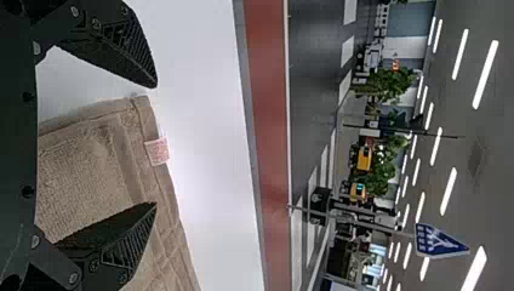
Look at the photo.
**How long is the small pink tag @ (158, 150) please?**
0.025 m.

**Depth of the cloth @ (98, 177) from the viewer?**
0.210 m.

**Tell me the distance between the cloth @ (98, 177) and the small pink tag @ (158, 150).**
0.058 m.

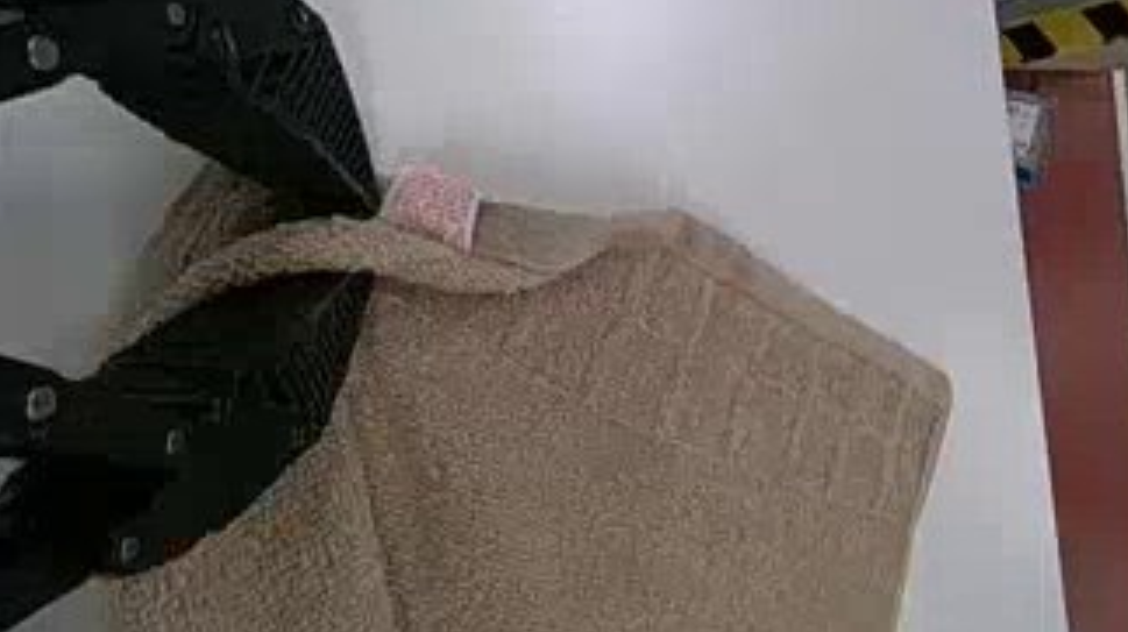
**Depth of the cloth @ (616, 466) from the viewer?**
0.225 m.

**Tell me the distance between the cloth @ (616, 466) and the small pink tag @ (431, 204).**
0.095 m.

